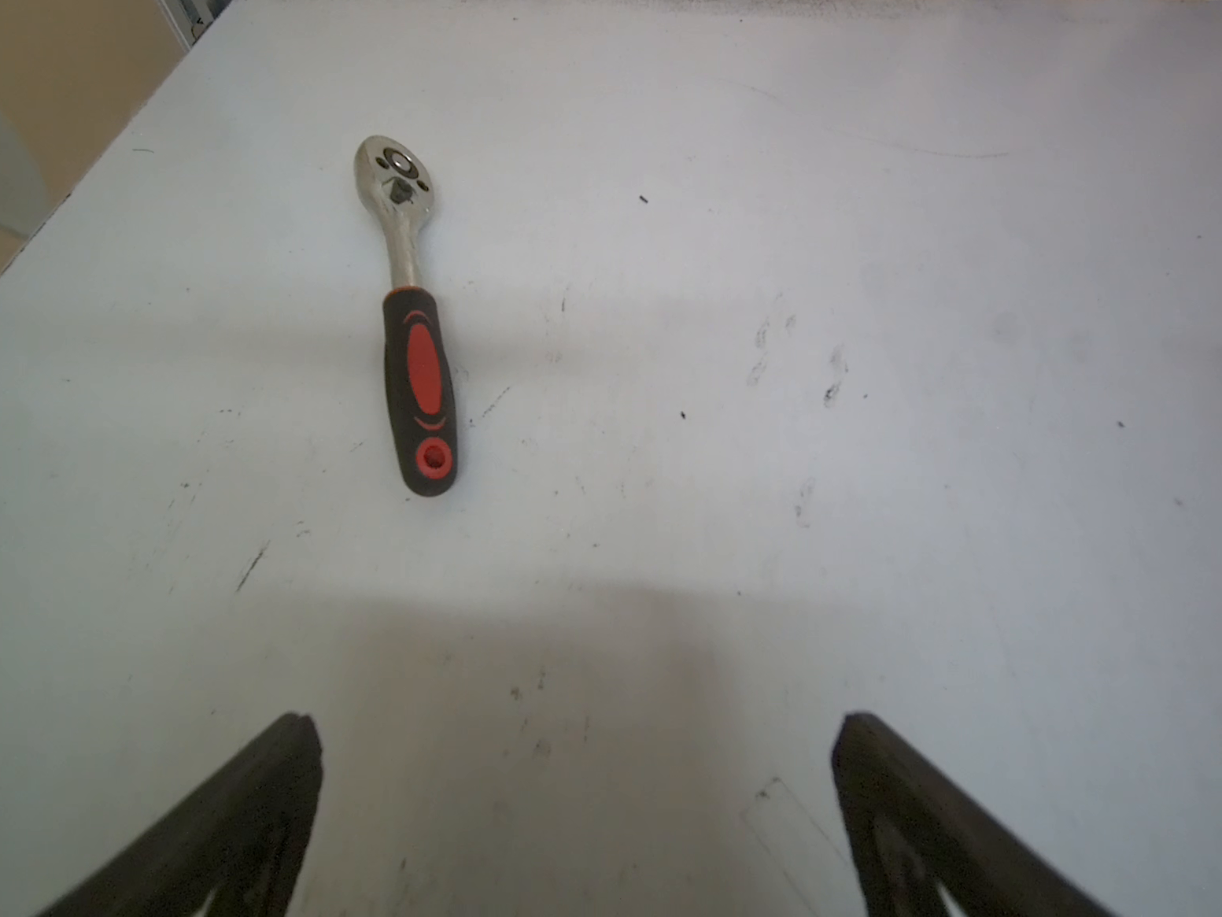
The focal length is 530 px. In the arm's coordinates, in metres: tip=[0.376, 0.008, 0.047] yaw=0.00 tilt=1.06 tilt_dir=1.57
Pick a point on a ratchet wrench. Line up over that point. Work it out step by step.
Ratchet wrench: pixel (411, 316)
Where the gripper would land: (576, 767)
Error right in the picture ≈ -0.052 m
Error up in the picture ≈ 0.115 m
Picture right, in the arm's axes = (cos(yaw), sin(yaw)) = (cos(0.00), sin(0.00)) = (1.000, 0.000)
Picture up, in the arm's axes = (-sin(yaw), cos(yaw)) = (0.000, 1.000)
Move = error right × picture right + error up × picture up = -0.052 × (1.000, 0.000) + 0.115 × (0.000, 1.000) = (-0.052, 0.115) m
Target = tip + move = (0.376, 0.008) + (-0.052, 0.115) = (0.324, 0.123) m
Distance to move = √((-0.052)² + 0.115²) = 0.126 m
Lined up before moving (within 0.02 m)? 0.126 ≥ 0.02, so no
